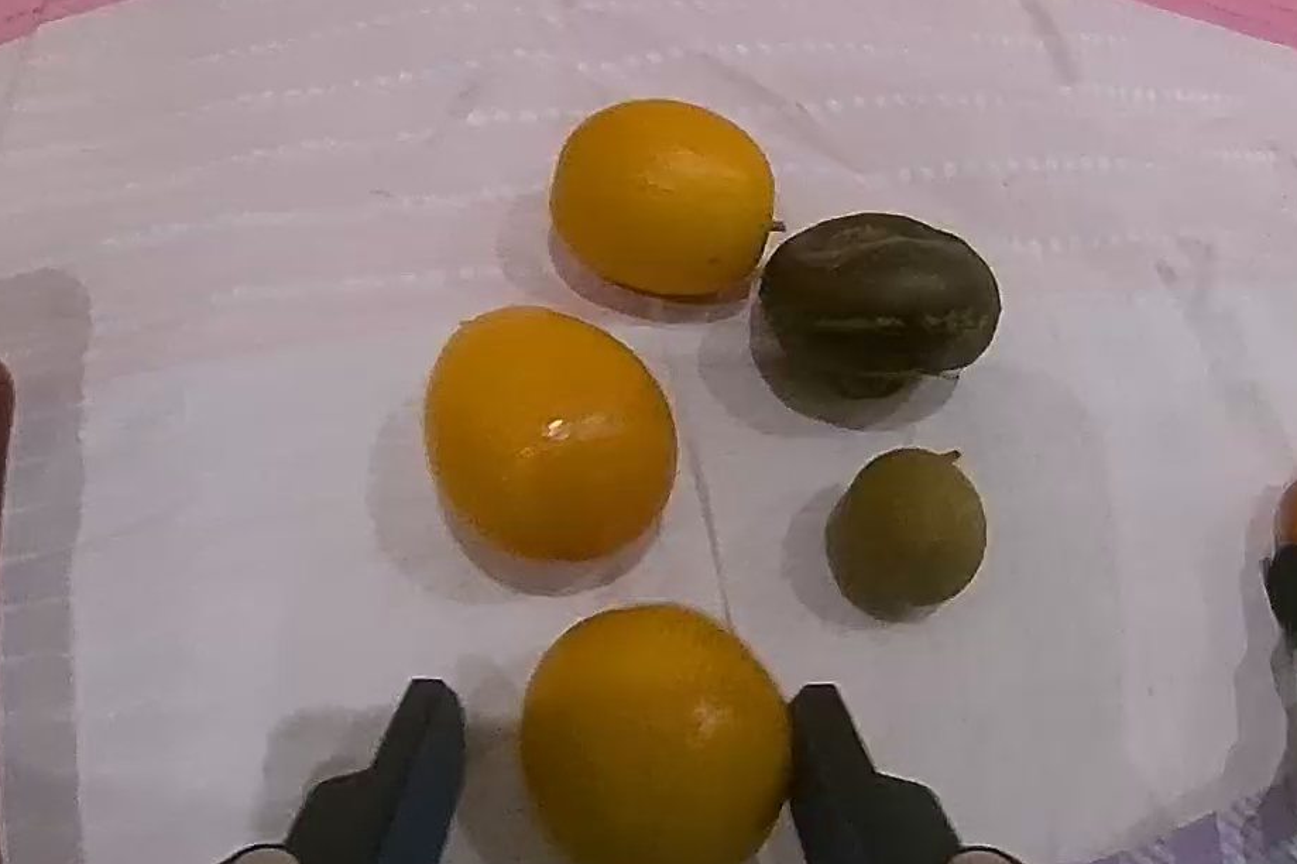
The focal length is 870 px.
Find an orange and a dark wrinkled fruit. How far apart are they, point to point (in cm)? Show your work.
Orange: pixel (548, 429), depth ≈ 11.7 cm
Dark wrinkled fruit: pixel (878, 301), depth ≈ 13.1 cm
Gap across the image ≈ 5.5 cm
Depth gap = 13.1 - 11.7 = 1.4 cm
Total distance = sqrt(gap across the image^2 + depth gap^2) = sqrt(5.5^2 + 1.4^2) = 5.7 cm
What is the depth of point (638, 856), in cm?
9.9
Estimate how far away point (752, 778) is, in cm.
10.1
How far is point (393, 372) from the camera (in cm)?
15.3
